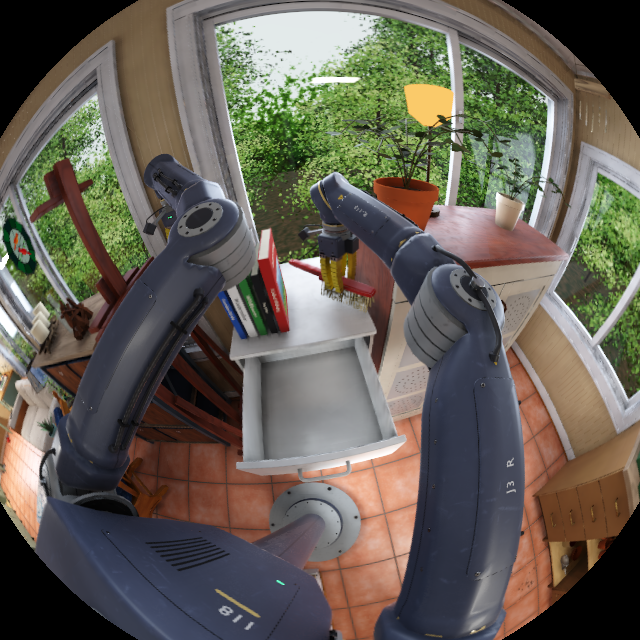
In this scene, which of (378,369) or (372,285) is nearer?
(372,285)

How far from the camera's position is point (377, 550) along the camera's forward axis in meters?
0.75

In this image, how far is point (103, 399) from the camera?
0.14m

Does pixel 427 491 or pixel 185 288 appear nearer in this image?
pixel 427 491

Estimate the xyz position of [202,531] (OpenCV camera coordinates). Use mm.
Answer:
(-189, 339, 202)

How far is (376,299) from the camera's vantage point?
0.66 m

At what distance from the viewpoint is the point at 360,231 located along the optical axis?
0.33 metres

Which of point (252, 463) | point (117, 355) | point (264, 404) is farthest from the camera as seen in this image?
point (264, 404)

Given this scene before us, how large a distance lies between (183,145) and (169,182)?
40.0 cm

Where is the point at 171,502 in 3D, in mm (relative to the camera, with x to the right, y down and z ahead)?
(-1080, 1328, 956)

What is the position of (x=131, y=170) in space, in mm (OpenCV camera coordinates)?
(-642, -509, 432)

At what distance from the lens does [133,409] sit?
17.0 cm

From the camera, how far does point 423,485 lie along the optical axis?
13.0 centimetres

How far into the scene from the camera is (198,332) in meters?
0.89

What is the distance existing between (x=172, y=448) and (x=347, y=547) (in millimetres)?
1433

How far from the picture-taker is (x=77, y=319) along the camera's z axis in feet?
1.46

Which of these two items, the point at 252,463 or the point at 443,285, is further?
the point at 252,463

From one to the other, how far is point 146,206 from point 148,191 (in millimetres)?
57

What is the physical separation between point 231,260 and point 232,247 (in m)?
0.02

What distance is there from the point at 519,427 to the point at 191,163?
0.92 m

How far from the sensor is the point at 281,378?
27.12 inches

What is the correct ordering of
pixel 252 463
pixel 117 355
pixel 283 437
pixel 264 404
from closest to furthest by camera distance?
pixel 117 355 < pixel 252 463 < pixel 283 437 < pixel 264 404

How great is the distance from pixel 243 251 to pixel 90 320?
35.08 inches
